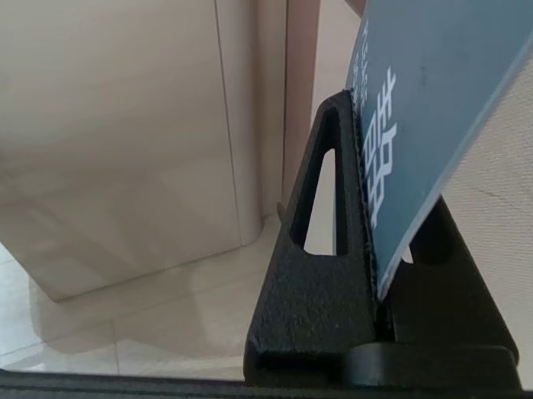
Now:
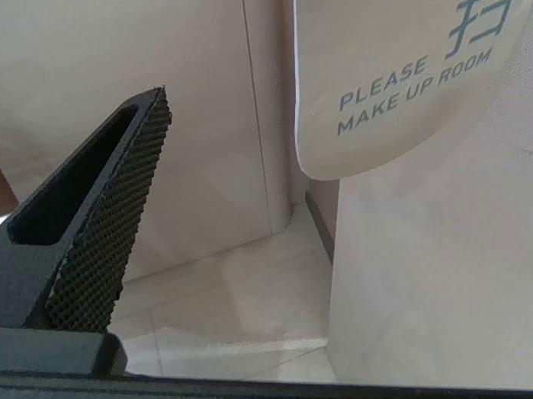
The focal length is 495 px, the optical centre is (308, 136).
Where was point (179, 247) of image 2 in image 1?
[145, 256]
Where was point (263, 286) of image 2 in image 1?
[230, 299]
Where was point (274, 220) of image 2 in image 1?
[243, 231]
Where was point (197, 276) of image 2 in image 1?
[162, 286]
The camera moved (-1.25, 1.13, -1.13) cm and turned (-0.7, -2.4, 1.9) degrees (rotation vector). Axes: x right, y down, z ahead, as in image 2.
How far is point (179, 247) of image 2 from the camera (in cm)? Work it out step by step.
Same point in image 1: (145, 256)
Lens distortion: small
With the camera's turn undone = (145, 256) rotated by (0.7, 2.4, -1.9) degrees = (172, 253)
Disparity in x = 172 − 179 = -7 px, too small to triangulate
Estimated depth ≈ 101.8 cm
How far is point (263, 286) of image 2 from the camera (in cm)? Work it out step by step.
Same point in image 1: (230, 299)
Lens distortion: small
With the camera's turn undone = (230, 299) rotated by (0.7, 2.4, -1.9) degrees = (257, 294)
Disparity in y = 294 − 286 = 8 px, too small to triangulate
Estimated depth ≈ 102.6 cm
